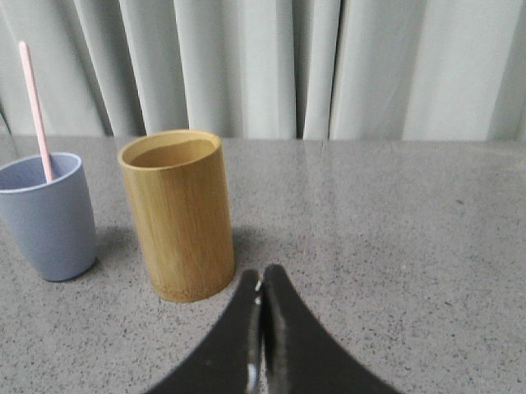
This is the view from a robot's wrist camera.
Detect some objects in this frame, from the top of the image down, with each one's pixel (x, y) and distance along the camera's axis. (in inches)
pink straw: [27, 66]; 14.4 in
white curtain: [447, 70]; 23.6 in
brown cup: [175, 180]; 11.5 in
light blue cup: [52, 223]; 13.7 in

